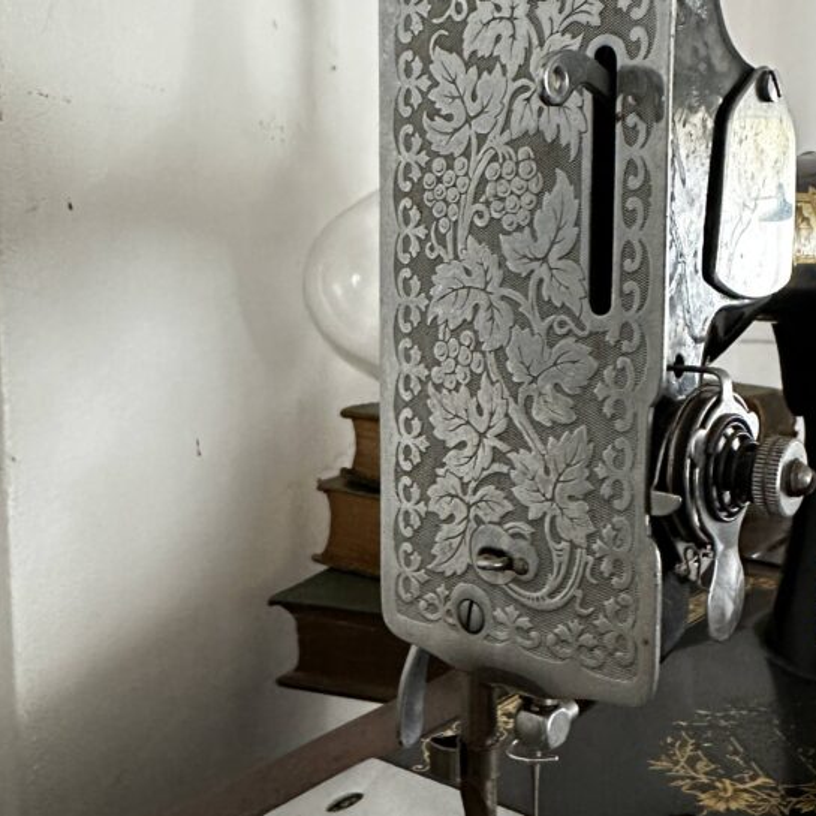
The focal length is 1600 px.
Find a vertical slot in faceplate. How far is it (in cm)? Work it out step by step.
Location: (602, 192)
Edges: (602, 315), (605, 45)
Apparent span = sqrt((605 - 602)^2 + (315 - 45)^2) = 270 px
Real span: about 5.0 cm
Distance = focal length * real span / apparent span = 1600 * 5.0 / 270 = 29.6 cm
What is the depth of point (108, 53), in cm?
42.3
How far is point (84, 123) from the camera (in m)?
0.418
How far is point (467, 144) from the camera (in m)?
0.301
